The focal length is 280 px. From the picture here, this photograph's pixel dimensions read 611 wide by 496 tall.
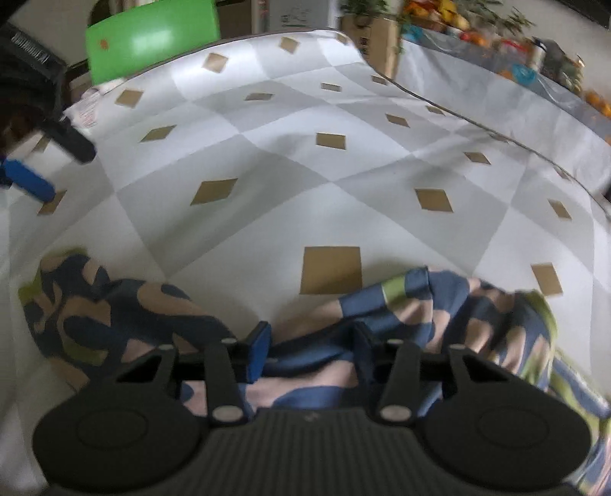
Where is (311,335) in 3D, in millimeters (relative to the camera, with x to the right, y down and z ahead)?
(0, 41, 158)

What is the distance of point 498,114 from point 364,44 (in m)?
0.75

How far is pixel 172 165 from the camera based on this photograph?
310 millimetres

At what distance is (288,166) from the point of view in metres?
0.31

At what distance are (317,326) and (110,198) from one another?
0.29m

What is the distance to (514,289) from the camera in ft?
0.76

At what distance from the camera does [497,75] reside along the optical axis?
88.2cm

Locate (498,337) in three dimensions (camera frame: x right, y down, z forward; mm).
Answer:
(128, 51, 159)

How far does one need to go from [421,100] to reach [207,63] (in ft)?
1.71

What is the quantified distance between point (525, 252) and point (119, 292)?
400 mm

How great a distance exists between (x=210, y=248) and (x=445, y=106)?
1434mm

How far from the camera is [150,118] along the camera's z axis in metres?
0.38

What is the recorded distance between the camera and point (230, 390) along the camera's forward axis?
0.213ft

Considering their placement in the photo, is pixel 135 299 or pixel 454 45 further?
pixel 454 45

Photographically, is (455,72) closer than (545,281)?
No

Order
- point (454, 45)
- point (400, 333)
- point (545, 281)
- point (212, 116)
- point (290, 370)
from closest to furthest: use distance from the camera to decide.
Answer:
point (290, 370) → point (400, 333) → point (545, 281) → point (212, 116) → point (454, 45)

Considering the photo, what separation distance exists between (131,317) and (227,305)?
0.218 ft

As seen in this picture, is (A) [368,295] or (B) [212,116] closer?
(A) [368,295]

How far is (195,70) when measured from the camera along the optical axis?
436mm

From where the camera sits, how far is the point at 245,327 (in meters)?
0.17

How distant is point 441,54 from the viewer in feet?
3.27

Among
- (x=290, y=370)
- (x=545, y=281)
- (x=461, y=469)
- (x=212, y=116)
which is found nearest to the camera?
(x=461, y=469)

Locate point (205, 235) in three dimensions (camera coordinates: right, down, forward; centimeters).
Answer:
(-9.2, -2.5, 23.7)
